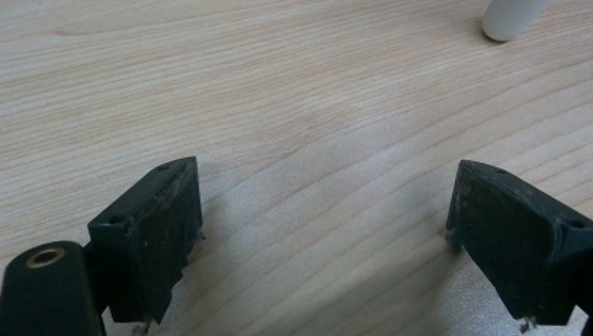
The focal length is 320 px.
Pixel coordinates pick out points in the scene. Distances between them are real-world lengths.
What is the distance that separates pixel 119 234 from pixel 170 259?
0.056ft

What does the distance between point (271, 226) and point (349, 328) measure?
0.037m

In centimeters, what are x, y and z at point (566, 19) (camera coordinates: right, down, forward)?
(12.5, -6.9, 14.5)

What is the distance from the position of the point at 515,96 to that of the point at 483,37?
0.034m

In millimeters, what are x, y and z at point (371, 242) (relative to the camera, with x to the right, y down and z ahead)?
(23, 23, 98)

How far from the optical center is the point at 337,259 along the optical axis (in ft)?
0.313

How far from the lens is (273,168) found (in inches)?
4.30

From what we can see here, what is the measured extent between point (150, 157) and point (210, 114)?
0.026 meters

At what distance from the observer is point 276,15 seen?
0.145 metres

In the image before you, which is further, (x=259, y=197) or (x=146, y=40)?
(x=146, y=40)

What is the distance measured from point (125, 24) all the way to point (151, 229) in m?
0.118

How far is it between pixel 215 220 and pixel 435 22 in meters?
0.130

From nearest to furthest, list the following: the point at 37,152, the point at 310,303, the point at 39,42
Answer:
the point at 310,303 → the point at 37,152 → the point at 39,42

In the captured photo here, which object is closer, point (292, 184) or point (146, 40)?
point (292, 184)

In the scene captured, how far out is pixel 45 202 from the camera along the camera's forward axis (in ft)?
0.336

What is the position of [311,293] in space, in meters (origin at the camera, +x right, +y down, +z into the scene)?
(0.004, 0.036, 0.091)

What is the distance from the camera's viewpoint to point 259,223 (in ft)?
0.329

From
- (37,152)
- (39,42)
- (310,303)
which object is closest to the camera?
(310,303)

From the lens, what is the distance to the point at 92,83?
125mm

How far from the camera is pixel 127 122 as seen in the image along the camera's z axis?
0.383ft

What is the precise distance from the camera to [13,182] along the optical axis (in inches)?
4.16

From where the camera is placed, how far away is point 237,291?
91 mm

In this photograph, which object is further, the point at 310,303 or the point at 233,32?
the point at 233,32
